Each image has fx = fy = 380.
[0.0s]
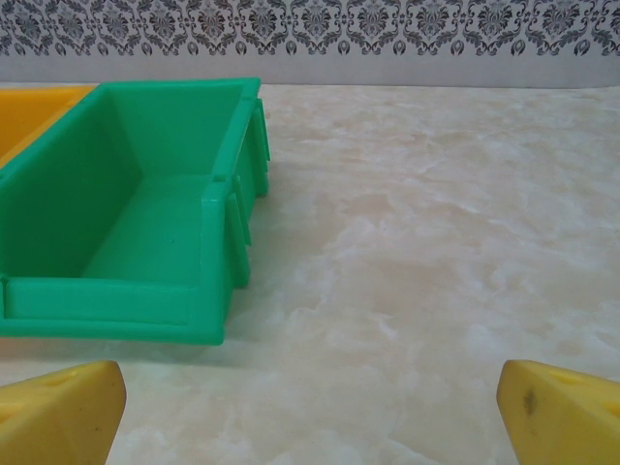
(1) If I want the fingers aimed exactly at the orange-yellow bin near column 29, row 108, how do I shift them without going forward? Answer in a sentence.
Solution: The move is 20.9 centimetres to the left and 3.7 centimetres up.
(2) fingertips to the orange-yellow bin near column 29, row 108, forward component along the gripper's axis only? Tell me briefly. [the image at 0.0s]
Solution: 22.7 centimetres ahead.
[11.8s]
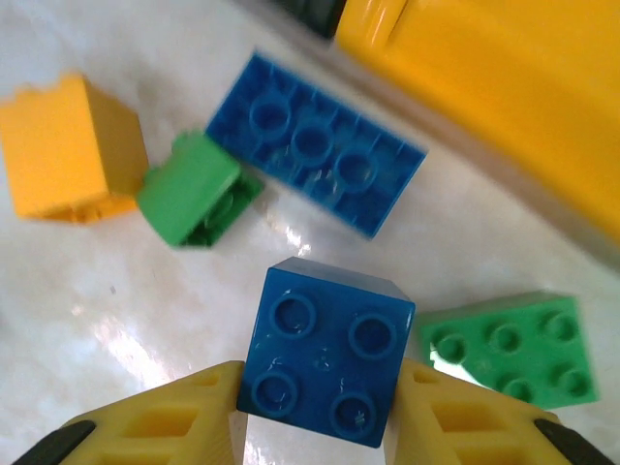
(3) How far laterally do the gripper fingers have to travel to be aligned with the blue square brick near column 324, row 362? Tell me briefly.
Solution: From here, 0.2 centimetres to the right.
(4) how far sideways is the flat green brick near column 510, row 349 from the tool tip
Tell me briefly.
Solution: Should be 5.9 centimetres to the right.
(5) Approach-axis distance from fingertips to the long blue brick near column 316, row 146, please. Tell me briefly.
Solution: 5.3 centimetres in the pointing direction.
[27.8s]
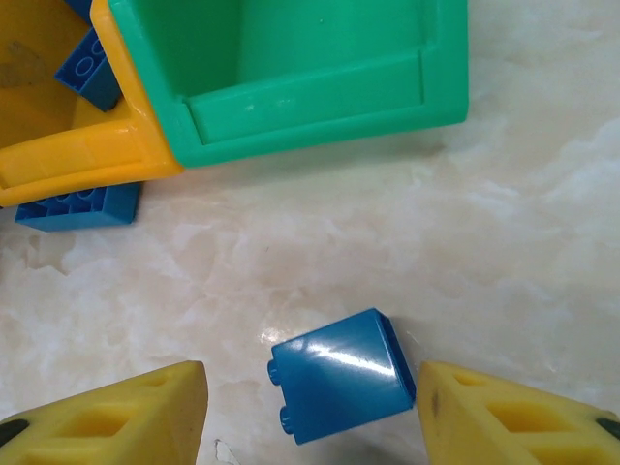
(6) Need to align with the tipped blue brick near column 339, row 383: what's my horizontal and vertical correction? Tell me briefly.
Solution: Approximately 0.9 centimetres to the right and 2.4 centimetres down.
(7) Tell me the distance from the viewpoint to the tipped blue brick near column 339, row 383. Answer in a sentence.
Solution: Its depth is about 12.3 centimetres.
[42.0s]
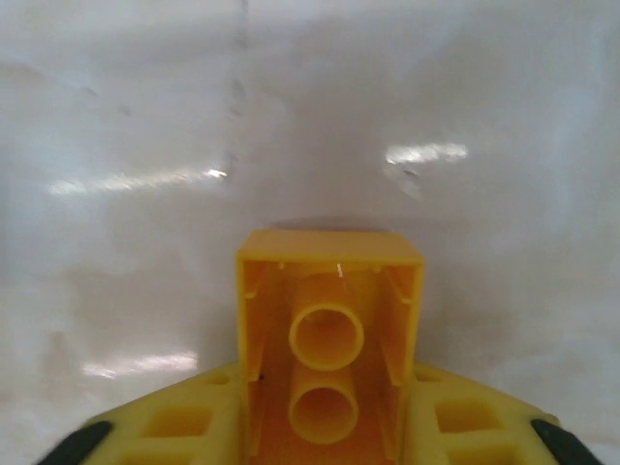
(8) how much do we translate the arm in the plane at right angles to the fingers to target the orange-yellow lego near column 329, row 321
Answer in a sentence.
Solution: Shift 0.3 centimetres to the right and 2.2 centimetres up.
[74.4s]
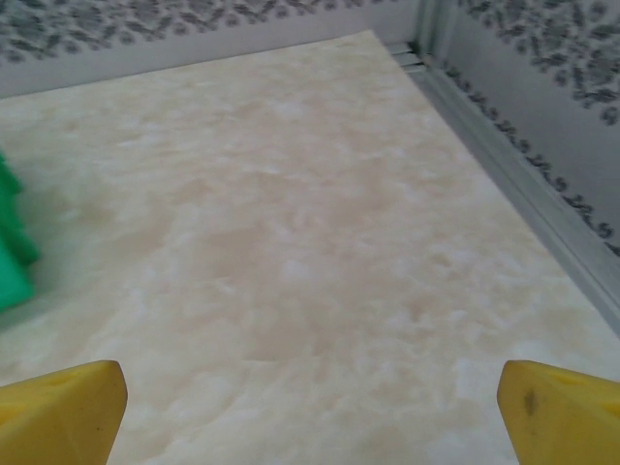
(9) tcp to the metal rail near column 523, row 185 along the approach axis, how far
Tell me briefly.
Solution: 26.2 centimetres.
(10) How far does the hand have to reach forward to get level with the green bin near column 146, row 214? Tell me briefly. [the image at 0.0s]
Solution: About 19.5 centimetres, forward only.
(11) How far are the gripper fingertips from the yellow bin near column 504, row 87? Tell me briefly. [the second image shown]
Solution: About 8.9 centimetres.
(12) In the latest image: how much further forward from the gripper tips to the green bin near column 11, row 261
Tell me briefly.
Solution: Around 14.3 centimetres forward.
